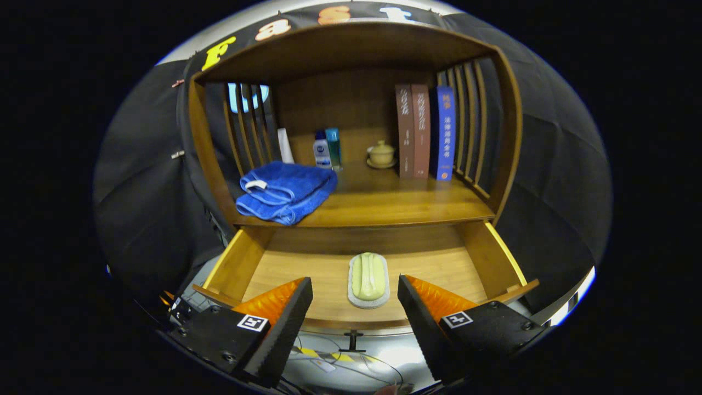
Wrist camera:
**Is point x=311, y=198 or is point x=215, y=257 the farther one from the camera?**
point x=215, y=257

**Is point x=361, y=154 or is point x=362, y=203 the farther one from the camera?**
point x=361, y=154

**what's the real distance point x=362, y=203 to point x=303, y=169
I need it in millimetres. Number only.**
162

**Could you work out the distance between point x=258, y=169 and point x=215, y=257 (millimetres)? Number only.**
1246

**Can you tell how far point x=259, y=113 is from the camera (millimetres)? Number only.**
396

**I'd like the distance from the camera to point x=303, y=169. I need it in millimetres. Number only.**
385

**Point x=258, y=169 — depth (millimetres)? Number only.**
361

